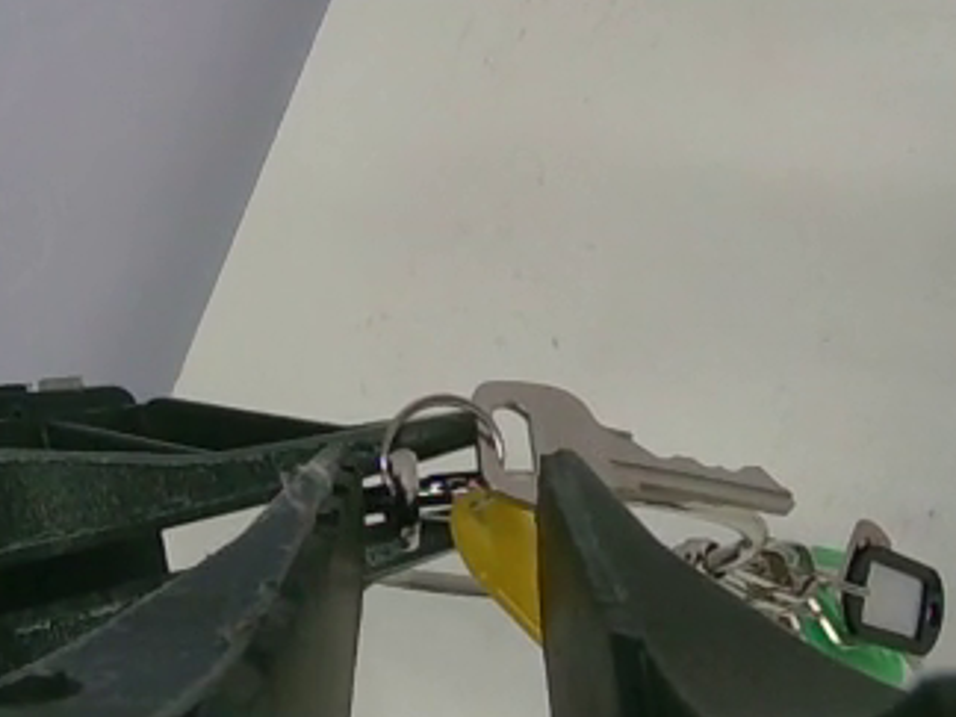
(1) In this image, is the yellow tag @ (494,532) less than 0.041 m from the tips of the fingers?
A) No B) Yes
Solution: B)
